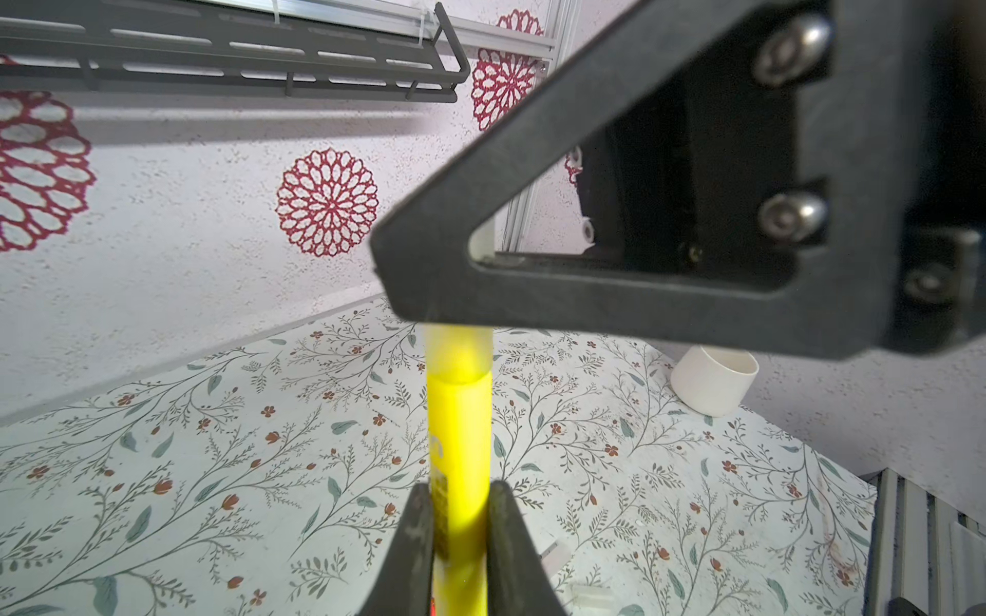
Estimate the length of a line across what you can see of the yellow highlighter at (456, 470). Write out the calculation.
True span ≈ 1.4 cm
Opposite edges: (431, 470), (489, 470)
Span in pixels = 489 - 431 = 58 px
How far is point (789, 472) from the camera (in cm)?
47.5
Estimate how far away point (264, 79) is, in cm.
36.0
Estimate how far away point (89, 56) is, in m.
0.28
